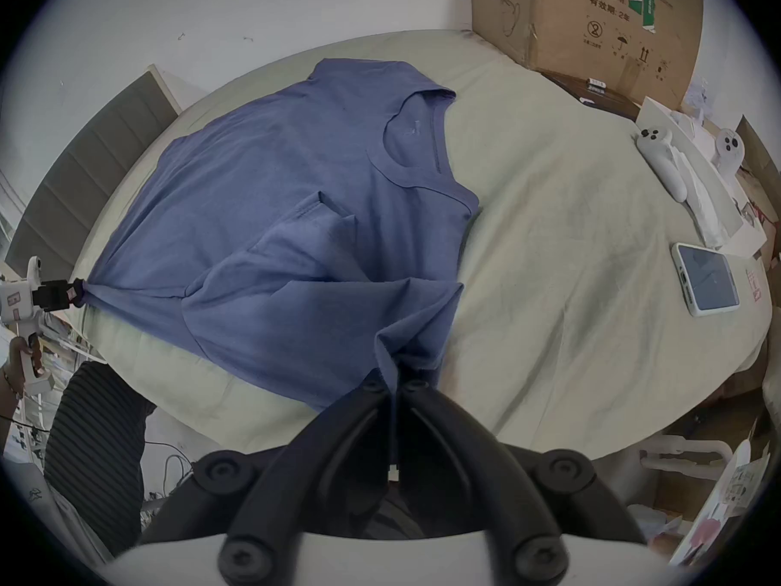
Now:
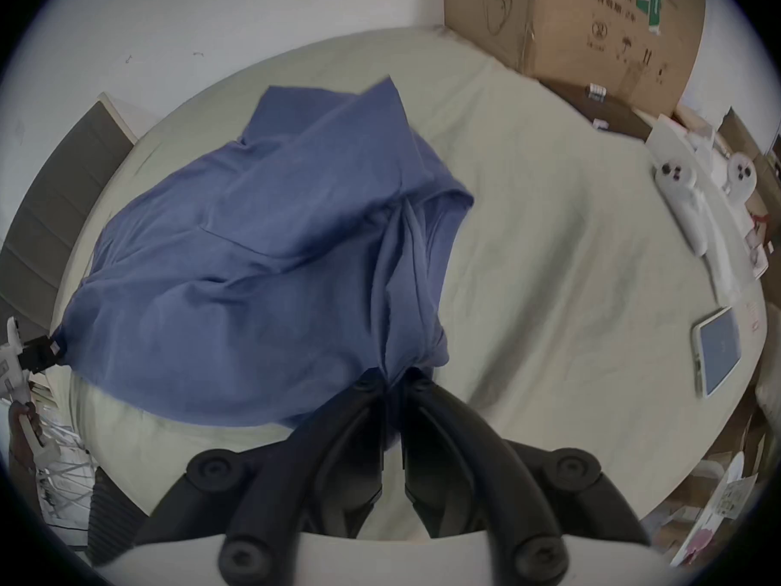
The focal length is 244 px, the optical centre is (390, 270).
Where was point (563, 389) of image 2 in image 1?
[523, 239]
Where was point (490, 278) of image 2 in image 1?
[463, 166]
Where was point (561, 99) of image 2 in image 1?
[556, 84]
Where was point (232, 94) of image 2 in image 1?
[280, 72]
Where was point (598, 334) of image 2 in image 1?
[557, 212]
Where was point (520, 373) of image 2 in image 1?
[483, 220]
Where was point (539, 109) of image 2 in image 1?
[531, 88]
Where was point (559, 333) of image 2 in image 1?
[518, 202]
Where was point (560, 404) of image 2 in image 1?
[522, 250]
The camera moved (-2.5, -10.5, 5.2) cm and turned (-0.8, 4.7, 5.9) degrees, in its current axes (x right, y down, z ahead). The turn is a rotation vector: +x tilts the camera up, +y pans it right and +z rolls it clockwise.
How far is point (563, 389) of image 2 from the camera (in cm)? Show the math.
Match in image 1: (523, 239)
Lens distortion: too large to triangulate
Depth by eye ≈ 11.2 cm
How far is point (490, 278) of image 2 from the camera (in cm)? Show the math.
Match in image 1: (463, 166)
Lens distortion: too large to triangulate
Depth by eye ≈ 14.8 cm
